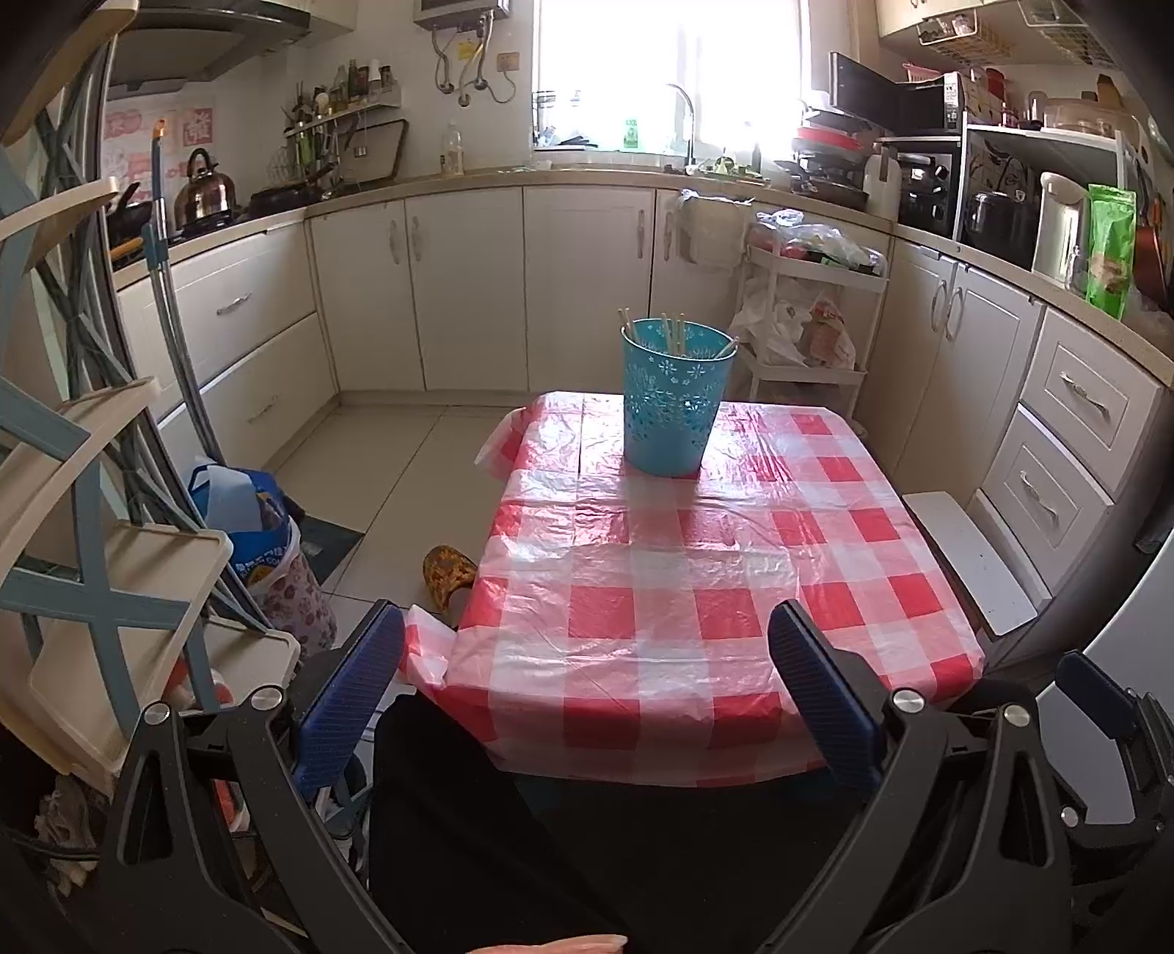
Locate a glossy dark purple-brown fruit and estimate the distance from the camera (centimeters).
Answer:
I can't tell, because I don't see any glossy dark purple-brown fruit.
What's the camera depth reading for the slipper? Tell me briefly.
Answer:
84.4 cm.
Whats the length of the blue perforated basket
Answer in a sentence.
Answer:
It measures roughly 19.9 cm.
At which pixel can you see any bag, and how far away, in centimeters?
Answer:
[265, 551], 58.1 cm
